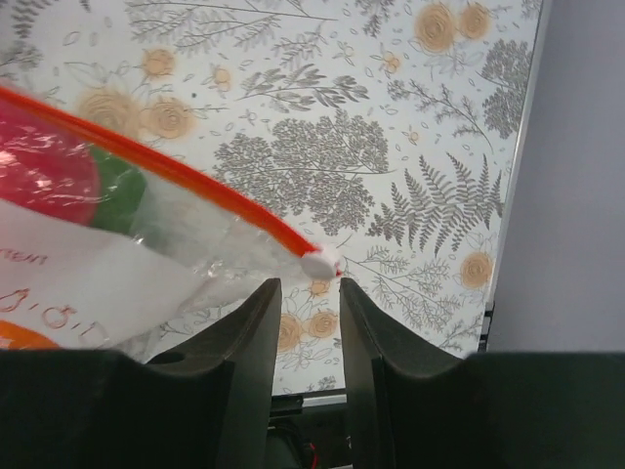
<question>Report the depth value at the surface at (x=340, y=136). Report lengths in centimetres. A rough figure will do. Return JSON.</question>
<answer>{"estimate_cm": 33}</answer>
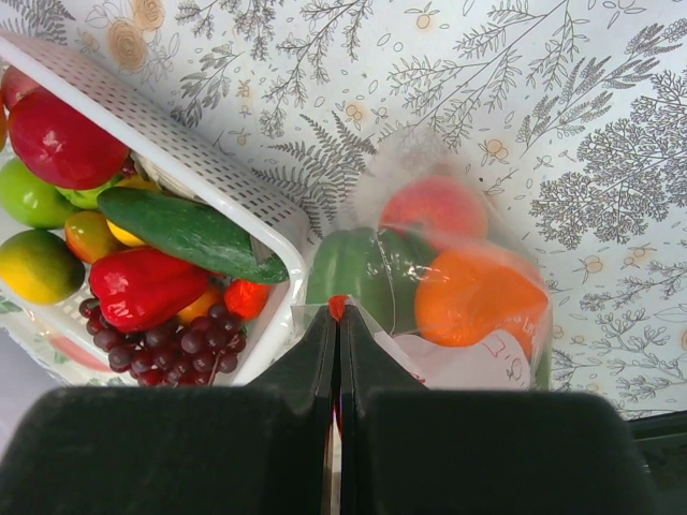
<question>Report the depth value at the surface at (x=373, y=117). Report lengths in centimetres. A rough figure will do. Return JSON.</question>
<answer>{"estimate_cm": 32}</answer>
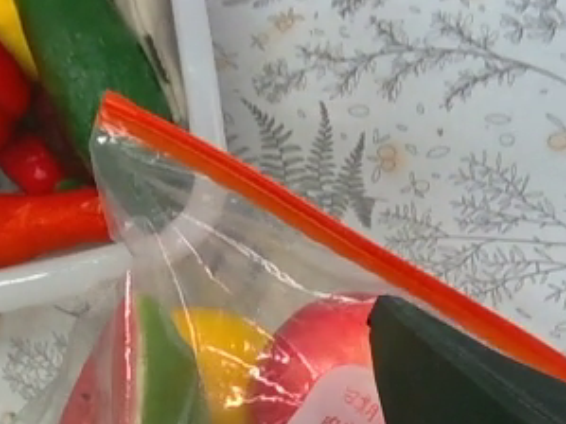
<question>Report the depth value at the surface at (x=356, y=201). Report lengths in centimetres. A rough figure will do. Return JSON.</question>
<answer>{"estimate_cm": 39}</answer>
